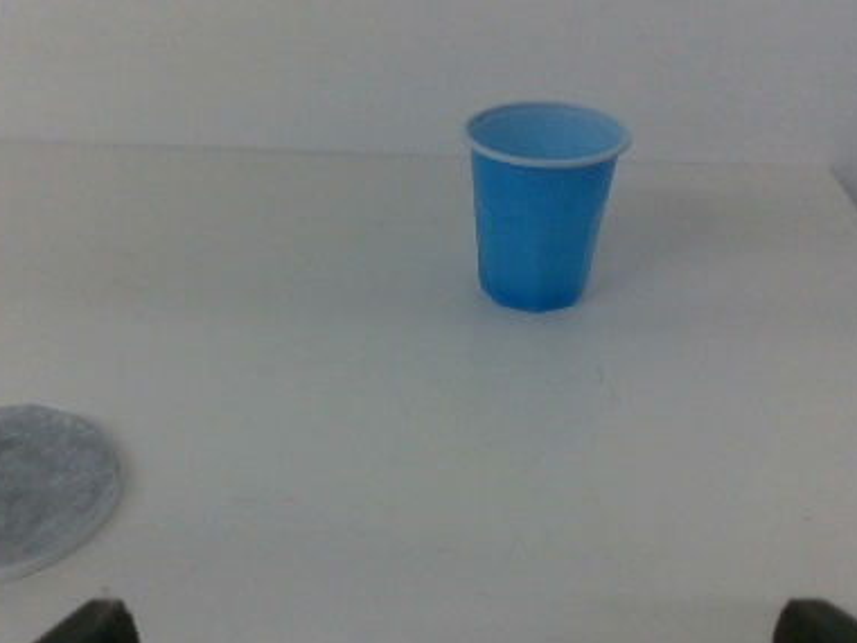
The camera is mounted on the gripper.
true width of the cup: 5.5 centimeters
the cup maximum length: 9.3 centimeters
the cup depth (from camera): 42.4 centimeters
